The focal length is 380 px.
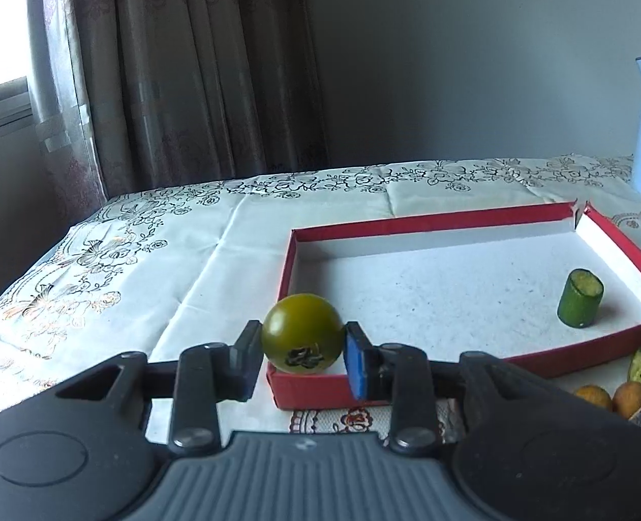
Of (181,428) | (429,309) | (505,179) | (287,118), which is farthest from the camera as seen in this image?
(287,118)

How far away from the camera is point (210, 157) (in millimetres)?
842

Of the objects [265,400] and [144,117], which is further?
[144,117]

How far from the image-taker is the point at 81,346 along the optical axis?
10.94 inches

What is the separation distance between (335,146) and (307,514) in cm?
133.0

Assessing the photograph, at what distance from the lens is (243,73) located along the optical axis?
859 millimetres

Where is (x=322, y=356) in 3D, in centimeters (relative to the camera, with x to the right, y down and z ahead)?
(0.1, 3.6, 13.8)

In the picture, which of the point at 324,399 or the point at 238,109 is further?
the point at 238,109

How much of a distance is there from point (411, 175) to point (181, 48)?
57.5cm

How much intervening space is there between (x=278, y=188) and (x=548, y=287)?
39.4 centimetres

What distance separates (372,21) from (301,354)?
118.4 cm

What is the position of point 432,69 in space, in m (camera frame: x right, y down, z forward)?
(0.344, -0.568, 1.005)

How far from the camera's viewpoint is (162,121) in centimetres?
68.5

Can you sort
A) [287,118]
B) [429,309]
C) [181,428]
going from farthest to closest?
[287,118]
[429,309]
[181,428]

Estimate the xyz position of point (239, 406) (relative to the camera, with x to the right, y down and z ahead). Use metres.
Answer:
(-0.050, 0.093, 0.223)

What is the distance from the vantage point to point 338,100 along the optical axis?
1.205 meters

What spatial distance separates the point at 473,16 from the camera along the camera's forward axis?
856 mm

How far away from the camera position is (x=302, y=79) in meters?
1.180

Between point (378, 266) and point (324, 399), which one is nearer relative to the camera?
point (324, 399)

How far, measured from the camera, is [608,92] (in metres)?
0.745

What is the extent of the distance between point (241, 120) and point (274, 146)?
0.905 feet

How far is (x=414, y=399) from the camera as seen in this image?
0.077 metres

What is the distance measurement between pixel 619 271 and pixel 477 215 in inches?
6.27
